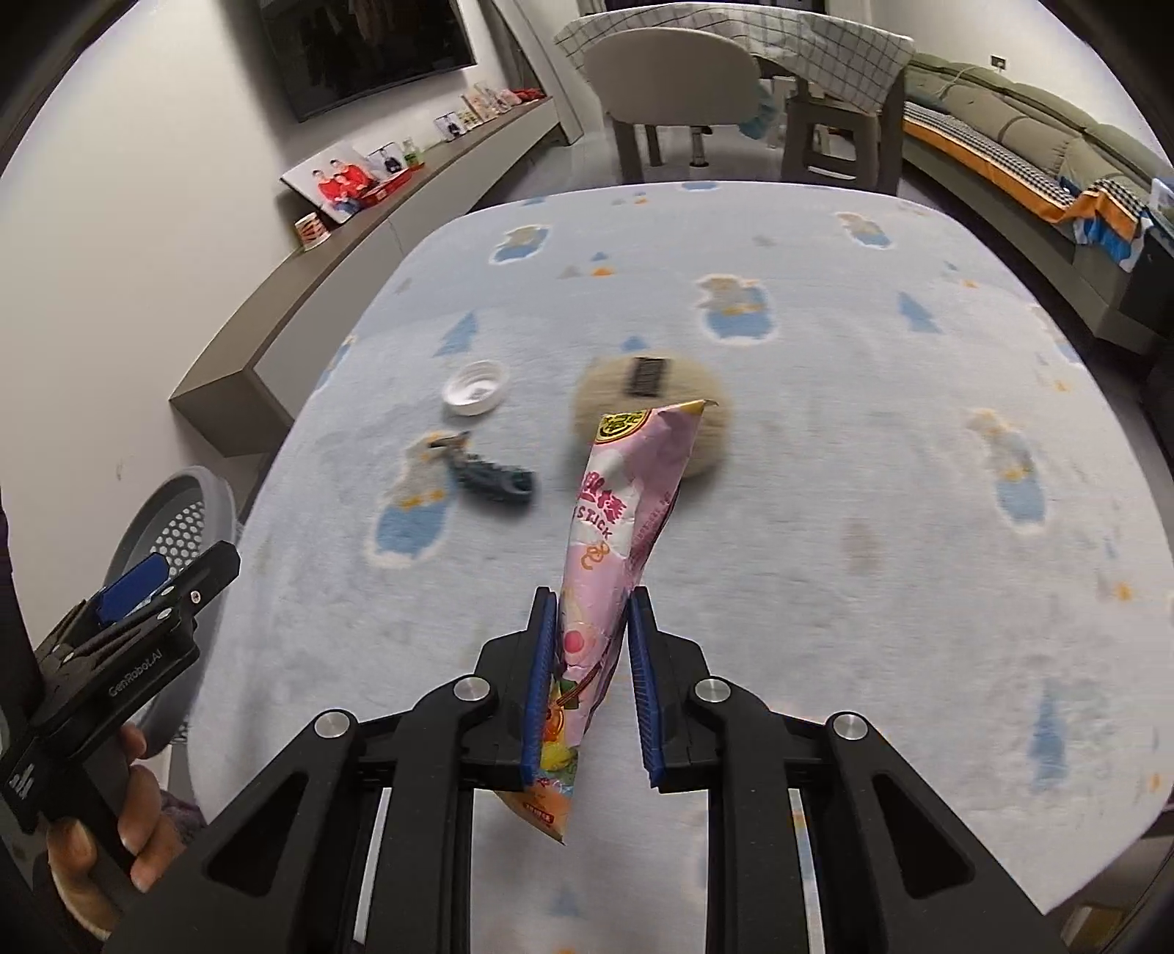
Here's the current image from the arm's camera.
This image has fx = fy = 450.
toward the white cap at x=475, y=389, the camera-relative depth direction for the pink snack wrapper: farther
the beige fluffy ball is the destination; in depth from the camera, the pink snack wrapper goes farther
